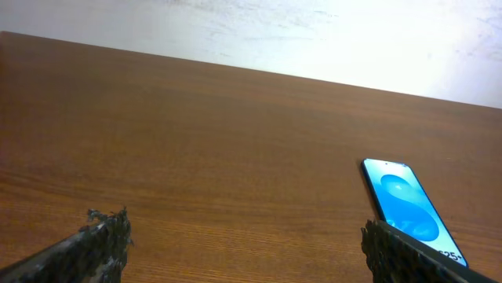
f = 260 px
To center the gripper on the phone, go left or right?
right
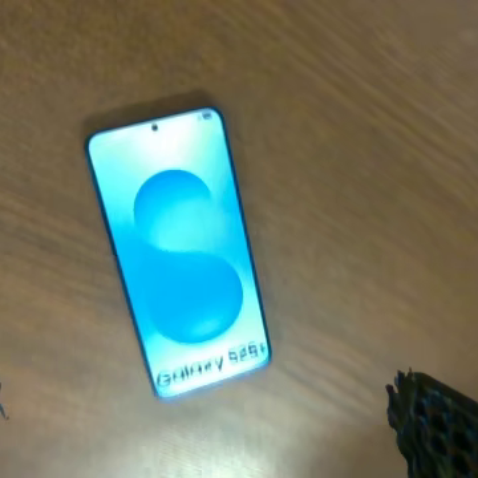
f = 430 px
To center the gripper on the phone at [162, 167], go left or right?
left
